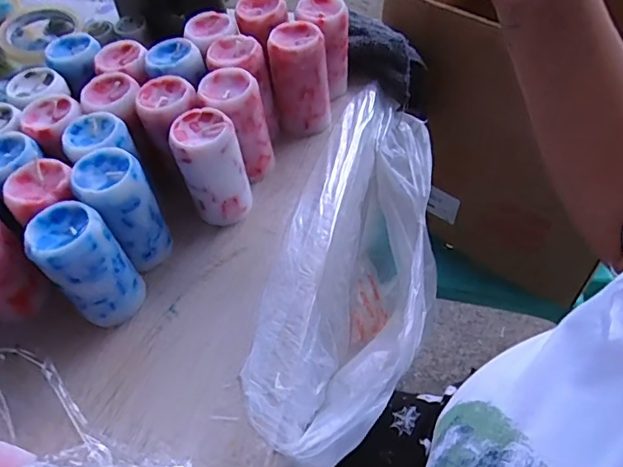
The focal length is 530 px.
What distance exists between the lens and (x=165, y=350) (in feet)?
1.281

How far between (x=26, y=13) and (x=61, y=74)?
0.583ft

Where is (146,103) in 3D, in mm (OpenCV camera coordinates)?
(-137, -108, 433)

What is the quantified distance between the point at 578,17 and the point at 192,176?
288 mm

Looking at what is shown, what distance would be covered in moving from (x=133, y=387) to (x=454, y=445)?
23.3 cm

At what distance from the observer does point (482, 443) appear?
0.754 ft

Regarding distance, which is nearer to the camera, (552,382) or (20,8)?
(552,382)

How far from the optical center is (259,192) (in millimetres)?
482

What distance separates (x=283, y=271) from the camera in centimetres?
42.2

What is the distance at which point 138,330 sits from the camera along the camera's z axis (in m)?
0.405

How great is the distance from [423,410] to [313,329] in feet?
0.468

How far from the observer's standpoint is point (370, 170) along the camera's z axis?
1.733 ft

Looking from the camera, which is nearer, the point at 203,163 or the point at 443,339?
the point at 203,163

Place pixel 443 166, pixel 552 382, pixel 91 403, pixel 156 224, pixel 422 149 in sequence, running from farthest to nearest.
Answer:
pixel 443 166 → pixel 422 149 → pixel 156 224 → pixel 91 403 → pixel 552 382

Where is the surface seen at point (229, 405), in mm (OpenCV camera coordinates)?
(-56, 117, 359)

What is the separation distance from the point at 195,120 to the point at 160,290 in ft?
0.457

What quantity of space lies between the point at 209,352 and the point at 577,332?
0.247 m

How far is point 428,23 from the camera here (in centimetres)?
65.0

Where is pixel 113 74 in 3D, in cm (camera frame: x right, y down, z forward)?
(-17.4, -14.0, 45.8)

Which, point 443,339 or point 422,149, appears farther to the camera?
point 443,339

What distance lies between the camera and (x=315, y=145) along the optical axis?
50.9cm

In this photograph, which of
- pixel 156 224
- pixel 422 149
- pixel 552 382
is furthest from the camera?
pixel 422 149

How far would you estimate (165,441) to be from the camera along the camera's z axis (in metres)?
0.347
